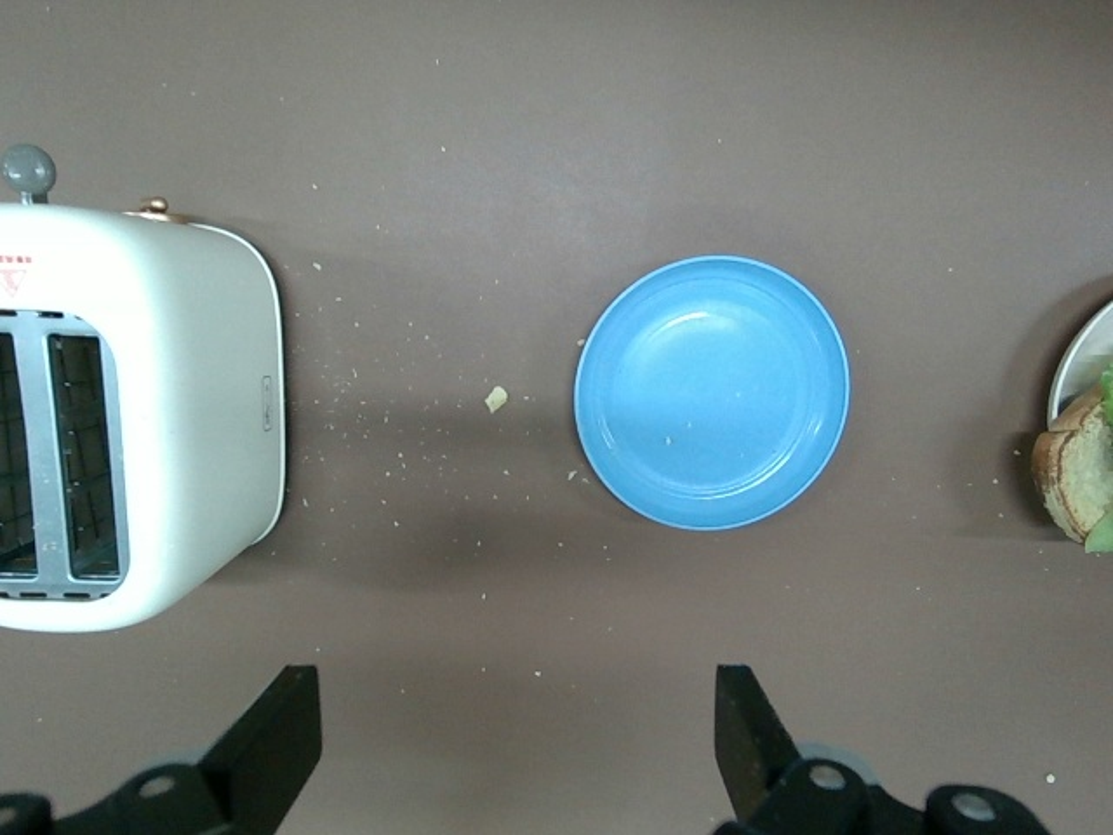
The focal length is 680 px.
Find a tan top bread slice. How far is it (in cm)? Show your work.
Location: (1072, 456)
Edge pixels: (1072, 402), (1072, 538)
Apparent span = 538 − 402 = 136 px
Physical span ≈ 10.0 cm
Distance = focal length × physical span / apparent span = 680 × 10.0 / 136 = 50.0 cm
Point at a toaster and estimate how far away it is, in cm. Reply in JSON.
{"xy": [145, 416], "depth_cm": 33.4}
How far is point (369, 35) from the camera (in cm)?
45.1
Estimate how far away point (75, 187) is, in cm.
46.2
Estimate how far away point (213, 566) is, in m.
0.405
